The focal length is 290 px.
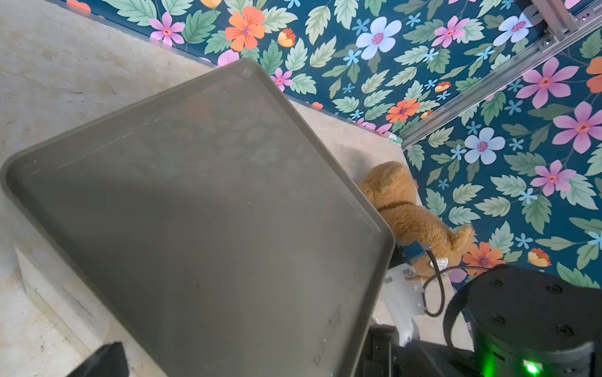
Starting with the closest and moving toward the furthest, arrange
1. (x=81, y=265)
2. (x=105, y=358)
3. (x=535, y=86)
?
(x=105, y=358) < (x=81, y=265) < (x=535, y=86)

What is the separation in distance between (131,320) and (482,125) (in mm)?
895

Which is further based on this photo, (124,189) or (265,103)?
(265,103)

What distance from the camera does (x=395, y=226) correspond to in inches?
22.27

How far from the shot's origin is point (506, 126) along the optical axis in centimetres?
77.2

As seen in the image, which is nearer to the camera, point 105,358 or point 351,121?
point 105,358

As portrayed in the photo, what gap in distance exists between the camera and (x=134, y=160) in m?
0.153

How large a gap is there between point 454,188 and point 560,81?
297 mm

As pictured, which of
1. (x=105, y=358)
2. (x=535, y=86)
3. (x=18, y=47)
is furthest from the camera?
(x=535, y=86)

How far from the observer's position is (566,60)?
0.707 m

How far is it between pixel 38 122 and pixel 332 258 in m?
0.363

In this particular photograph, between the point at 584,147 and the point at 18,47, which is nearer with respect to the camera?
the point at 18,47

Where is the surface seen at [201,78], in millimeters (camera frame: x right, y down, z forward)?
(-71, -72, 200)

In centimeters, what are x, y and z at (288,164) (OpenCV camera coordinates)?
(-1.2, -1.7, 23.4)

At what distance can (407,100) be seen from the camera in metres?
0.810

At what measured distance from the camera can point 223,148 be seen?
19.8 centimetres

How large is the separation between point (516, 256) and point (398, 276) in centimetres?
61.5

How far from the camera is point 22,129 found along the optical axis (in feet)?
0.979

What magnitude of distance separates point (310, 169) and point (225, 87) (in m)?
0.091

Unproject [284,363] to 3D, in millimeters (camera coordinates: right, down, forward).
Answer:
(-10, 92, 163)

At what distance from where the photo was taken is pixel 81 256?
0.120 meters

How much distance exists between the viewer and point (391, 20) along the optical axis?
0.595 meters

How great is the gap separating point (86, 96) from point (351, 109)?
23.53 inches
